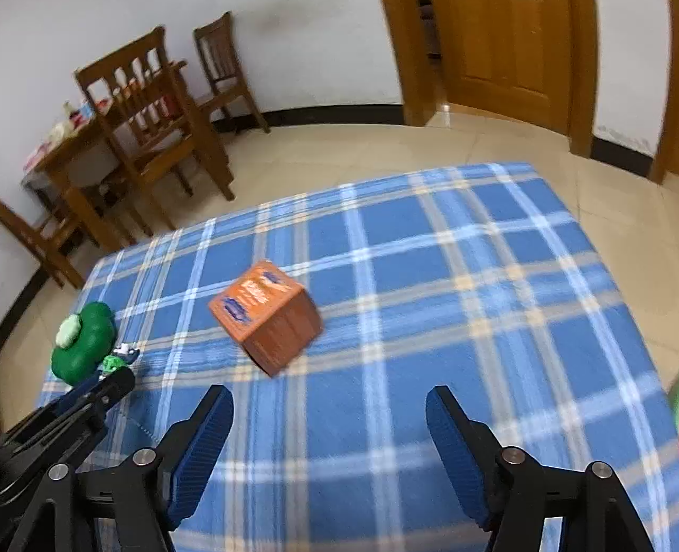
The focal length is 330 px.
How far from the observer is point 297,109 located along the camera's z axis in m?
1.906

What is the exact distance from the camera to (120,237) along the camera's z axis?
4.711 feet

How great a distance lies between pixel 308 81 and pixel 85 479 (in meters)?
2.049

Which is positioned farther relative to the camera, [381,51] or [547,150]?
[381,51]

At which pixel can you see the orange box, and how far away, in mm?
(266, 315), 172 mm

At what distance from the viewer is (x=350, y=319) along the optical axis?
21.2 cm

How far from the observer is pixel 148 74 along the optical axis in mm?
928

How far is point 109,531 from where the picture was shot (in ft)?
0.438

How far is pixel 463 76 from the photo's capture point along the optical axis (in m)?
1.553

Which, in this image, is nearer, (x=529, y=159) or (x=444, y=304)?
(x=444, y=304)

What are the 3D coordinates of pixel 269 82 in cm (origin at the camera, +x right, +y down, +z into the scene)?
(-43.6, -125.3, 181.0)

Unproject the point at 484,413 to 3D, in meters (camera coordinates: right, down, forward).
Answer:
(0.077, 0.071, 0.149)

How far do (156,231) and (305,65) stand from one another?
126.0cm

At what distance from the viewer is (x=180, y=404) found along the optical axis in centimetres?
19.7

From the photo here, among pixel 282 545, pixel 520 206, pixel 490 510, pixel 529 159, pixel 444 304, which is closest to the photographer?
pixel 490 510

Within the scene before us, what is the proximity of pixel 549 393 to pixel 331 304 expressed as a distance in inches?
5.96

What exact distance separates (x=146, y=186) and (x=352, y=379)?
1.280 meters

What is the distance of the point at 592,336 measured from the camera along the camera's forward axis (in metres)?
0.157
